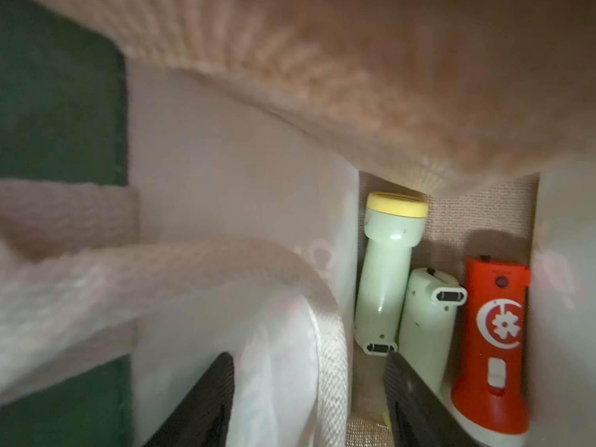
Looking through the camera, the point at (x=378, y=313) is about 20.5 cm away.
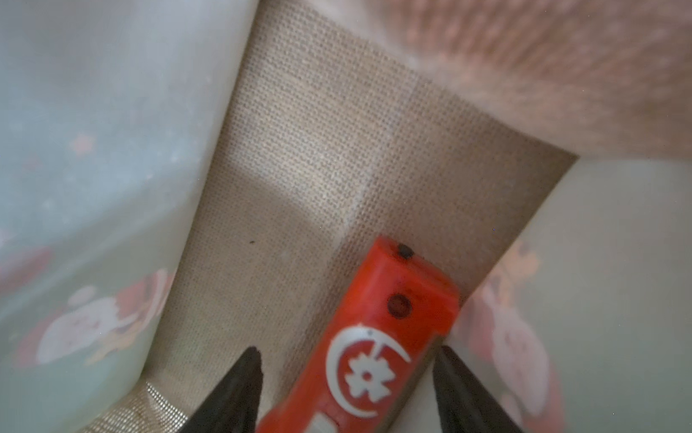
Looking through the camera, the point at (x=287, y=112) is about 11.6 cm away.
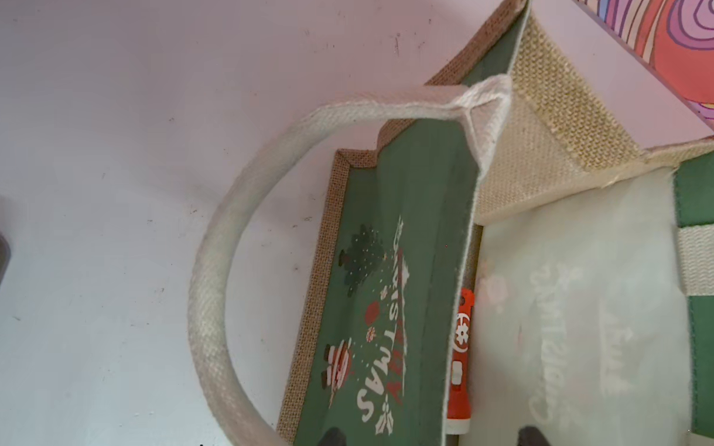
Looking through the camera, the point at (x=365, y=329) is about 22.8 cm away.
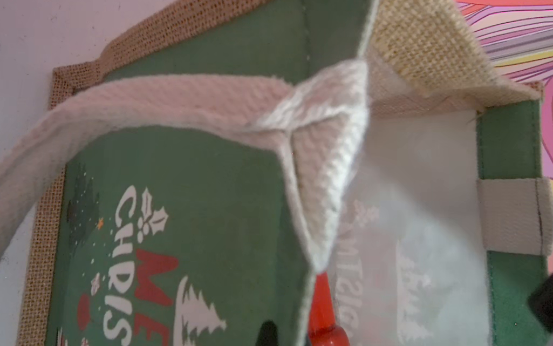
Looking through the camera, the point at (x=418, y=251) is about 25.7 cm away.
